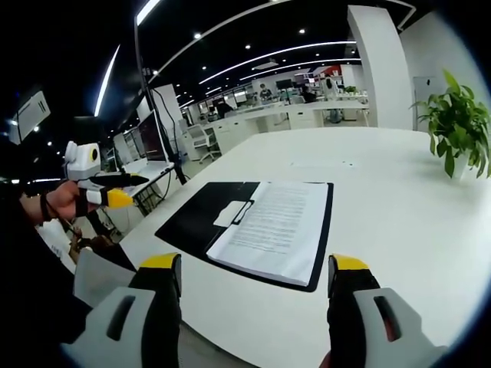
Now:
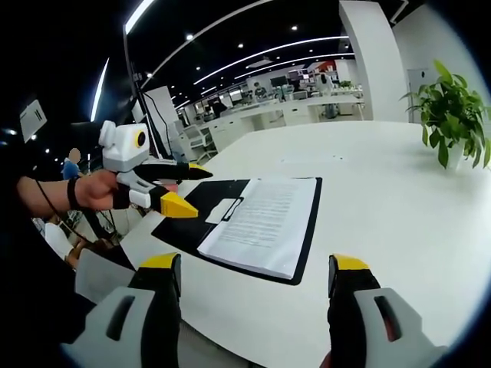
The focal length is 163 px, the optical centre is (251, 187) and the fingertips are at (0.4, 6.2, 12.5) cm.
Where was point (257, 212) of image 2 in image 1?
[269, 217]
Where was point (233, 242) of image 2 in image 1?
[245, 247]
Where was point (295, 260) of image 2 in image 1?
[310, 267]
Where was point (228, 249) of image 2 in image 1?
[240, 254]
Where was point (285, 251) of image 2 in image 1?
[301, 257]
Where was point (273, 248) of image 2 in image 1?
[288, 254]
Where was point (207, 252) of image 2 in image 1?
[217, 257]
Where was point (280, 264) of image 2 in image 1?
[296, 271]
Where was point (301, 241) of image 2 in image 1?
[315, 248]
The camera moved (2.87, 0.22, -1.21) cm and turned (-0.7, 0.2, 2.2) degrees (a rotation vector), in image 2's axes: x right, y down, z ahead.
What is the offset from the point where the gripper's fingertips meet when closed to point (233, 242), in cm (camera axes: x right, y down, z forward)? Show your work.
Same point in image 1: (245, 247)
Lens distortion: small
Corrected for the turn = (245, 247) rotated by (0.7, -0.2, -2.2) degrees = (247, 245)
Shift in x = 247 - 233 = 14 px
Pixels from centre = 247 - 251 = -4 px
Depth = (focal length * move right - pixels from centre * move ahead) / shift = (163 * 2.87 - (-4) * (-1.21)) / 14 = (467.81 - 4.84) / 14 = 462.97 / 14 = 33.1 cm
Right of the camera: about -3.9 cm
Down from the camera: about 11.7 cm
From the fingertips = (right, down, depth) - fingertips = (-3.9, 11.7, 33.1) - (0.4, 6.2, 12.5) = (-4.3, 5.5, 20.6) cm
Between the fingers? no
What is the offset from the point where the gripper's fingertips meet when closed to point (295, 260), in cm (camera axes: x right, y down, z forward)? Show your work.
Same point in image 1: (310, 267)
Lens distortion: too large to triangulate
Depth by eye: about 25.2 cm
Right of the camera: about 7.5 cm
Down from the camera: about 12.4 cm
From the fingertips = (right, down, depth) - fingertips = (7.5, 12.4, 25.2) - (0.4, 6.2, 12.5) = (7.1, 6.2, 12.7) cm
Between the fingers? no
